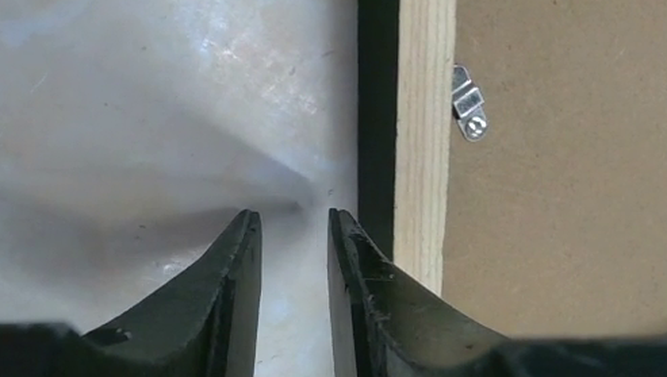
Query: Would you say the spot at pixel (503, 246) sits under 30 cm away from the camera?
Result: Yes.
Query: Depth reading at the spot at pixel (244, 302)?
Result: 12.8 cm.
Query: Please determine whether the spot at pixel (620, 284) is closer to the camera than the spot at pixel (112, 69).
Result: No.
